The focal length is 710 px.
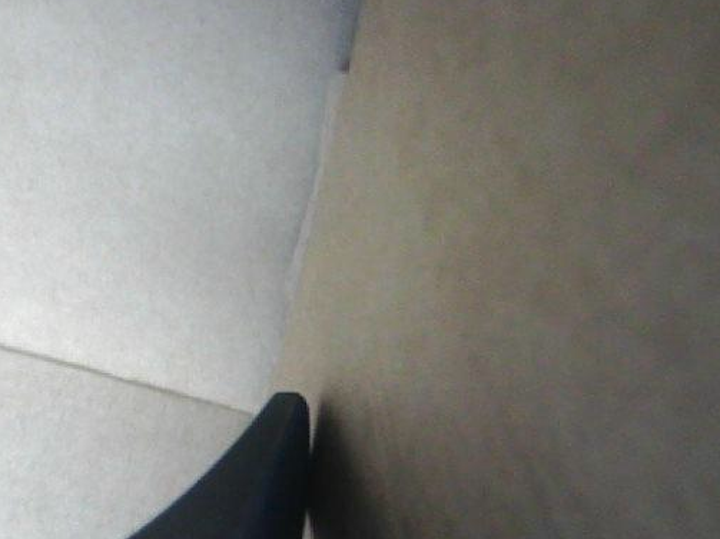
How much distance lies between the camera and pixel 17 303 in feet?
0.67

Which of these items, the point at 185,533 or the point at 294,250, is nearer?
the point at 185,533

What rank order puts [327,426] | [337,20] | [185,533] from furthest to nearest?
1. [337,20]
2. [327,426]
3. [185,533]

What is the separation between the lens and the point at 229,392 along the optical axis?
20.4cm

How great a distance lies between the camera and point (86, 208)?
7.73 inches

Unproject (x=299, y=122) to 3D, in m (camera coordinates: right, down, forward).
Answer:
(-0.016, -0.039, 0.187)

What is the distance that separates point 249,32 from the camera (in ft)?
0.60

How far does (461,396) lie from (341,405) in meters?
0.05

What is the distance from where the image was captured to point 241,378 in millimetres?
203

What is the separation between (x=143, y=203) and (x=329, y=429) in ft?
0.36

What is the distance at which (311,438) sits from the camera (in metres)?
0.12

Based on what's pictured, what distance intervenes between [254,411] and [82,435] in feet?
0.17

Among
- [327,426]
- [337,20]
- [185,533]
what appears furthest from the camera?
[337,20]

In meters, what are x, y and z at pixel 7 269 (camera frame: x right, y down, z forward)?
(-0.099, 0.000, 0.203)

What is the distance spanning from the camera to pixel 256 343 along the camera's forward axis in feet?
0.66

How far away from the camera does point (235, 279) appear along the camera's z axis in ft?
0.65

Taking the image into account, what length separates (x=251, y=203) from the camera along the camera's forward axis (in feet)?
0.63

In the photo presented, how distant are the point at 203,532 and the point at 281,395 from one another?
0.131 ft

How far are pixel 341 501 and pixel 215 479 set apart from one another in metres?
0.02

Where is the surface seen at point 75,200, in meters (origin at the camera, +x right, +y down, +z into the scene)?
(-0.078, -0.019, 0.196)

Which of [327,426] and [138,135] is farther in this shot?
[138,135]

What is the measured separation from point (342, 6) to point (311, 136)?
0.03 m
